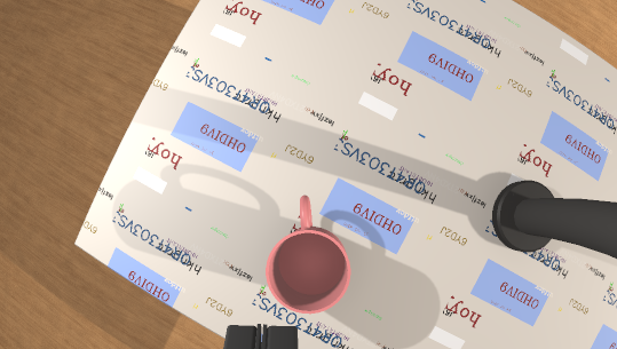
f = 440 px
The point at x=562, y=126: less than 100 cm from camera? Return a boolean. True
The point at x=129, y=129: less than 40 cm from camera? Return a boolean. False
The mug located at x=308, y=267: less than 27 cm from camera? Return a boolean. False
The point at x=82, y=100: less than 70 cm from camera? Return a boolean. False
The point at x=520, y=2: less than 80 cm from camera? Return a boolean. False
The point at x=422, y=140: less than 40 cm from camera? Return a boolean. False
